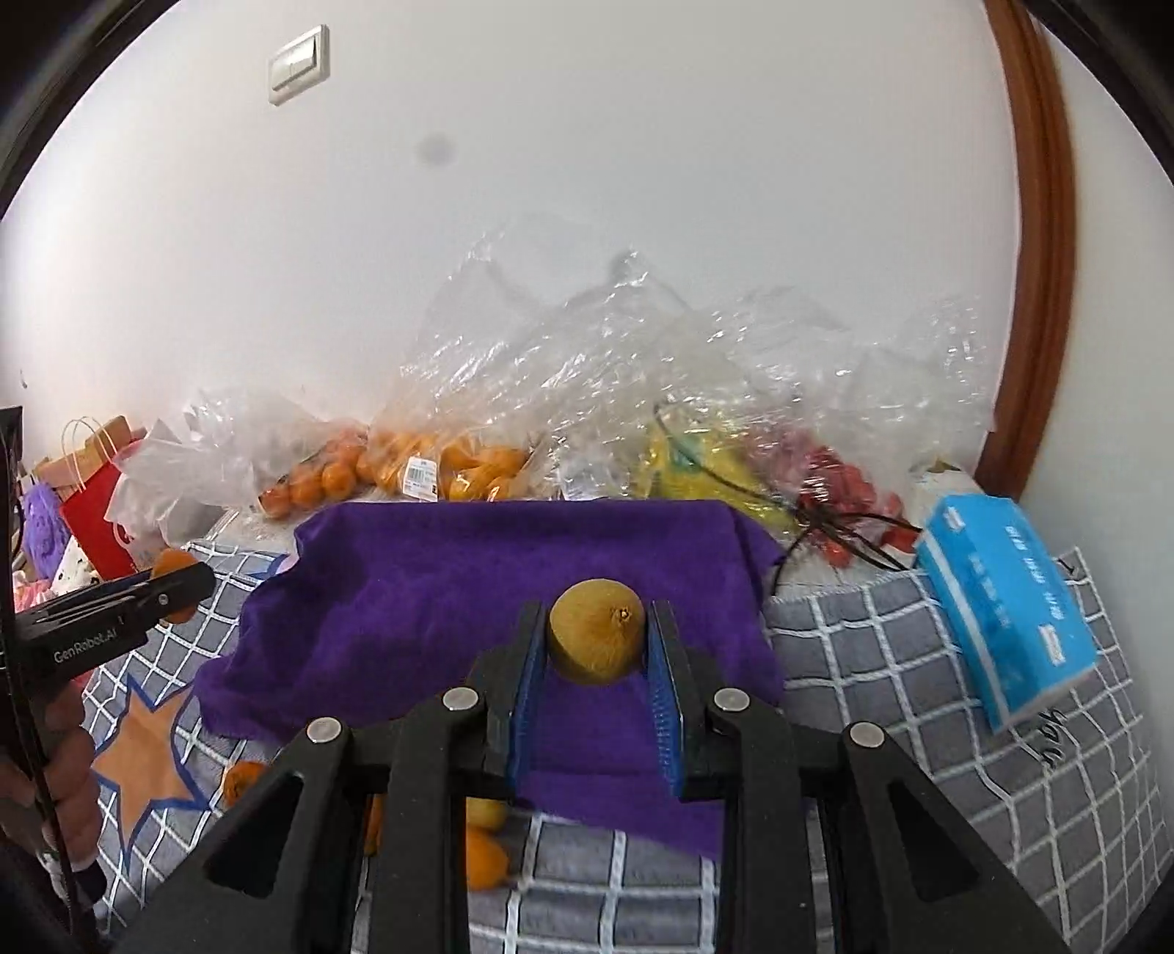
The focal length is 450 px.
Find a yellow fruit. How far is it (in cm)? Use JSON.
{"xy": [596, 621], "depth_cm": 10.8}
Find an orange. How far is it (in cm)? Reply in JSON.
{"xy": [486, 862], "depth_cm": 14.7}
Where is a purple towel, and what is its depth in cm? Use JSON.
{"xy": [385, 610], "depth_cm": 30.0}
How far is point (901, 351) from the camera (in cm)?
35.8
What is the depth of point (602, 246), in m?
0.359
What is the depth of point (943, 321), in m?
0.285
